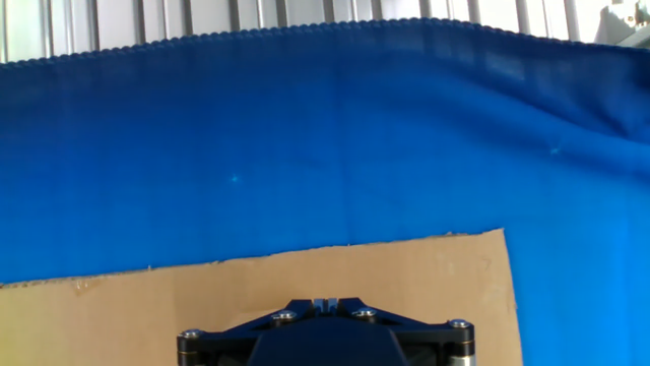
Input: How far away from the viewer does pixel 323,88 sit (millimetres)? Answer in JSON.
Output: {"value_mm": 381}
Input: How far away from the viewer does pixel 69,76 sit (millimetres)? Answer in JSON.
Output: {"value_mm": 385}
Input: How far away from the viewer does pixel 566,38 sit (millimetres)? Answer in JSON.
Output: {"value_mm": 378}
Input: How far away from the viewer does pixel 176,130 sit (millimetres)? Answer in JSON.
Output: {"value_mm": 382}
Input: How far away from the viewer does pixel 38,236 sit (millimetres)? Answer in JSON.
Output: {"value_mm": 379}
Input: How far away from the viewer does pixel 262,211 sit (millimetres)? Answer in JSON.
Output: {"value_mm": 376}
